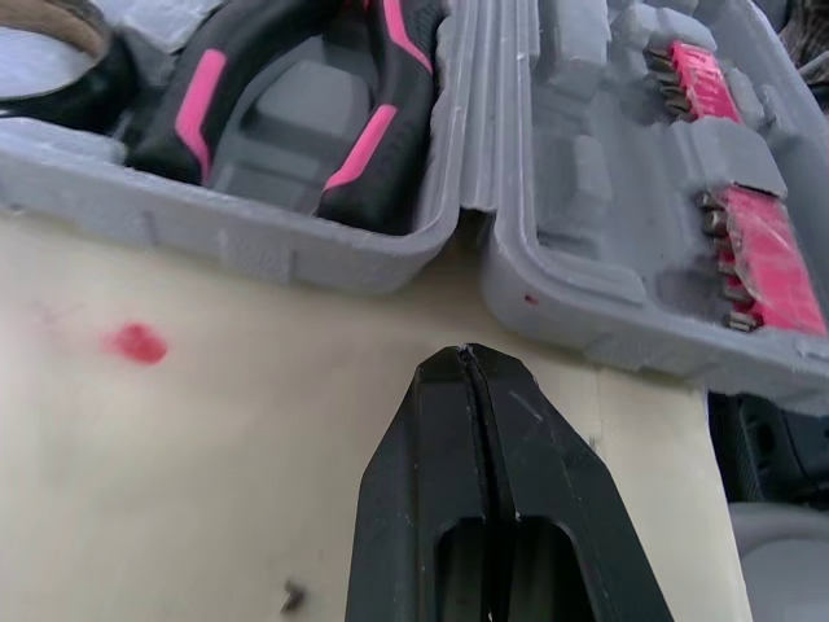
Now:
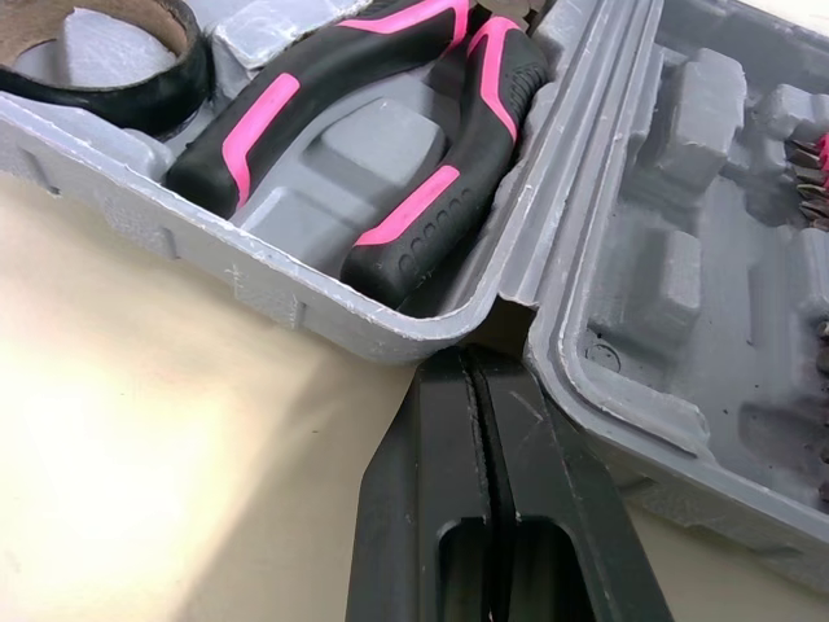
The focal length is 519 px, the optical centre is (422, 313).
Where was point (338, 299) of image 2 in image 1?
moved
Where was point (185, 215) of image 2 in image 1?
moved
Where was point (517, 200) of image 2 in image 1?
moved
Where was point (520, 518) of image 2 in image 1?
on the gripper
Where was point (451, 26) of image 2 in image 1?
out of view
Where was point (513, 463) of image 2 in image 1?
on the gripper
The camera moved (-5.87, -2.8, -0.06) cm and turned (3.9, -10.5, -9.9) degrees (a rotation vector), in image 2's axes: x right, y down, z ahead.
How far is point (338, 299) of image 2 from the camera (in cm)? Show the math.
In image 1: it moved, so can't triangulate
Depth ≈ 7.3 cm
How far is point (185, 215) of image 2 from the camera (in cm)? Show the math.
In image 1: it moved, so can't triangulate
Depth ≈ 7.2 cm
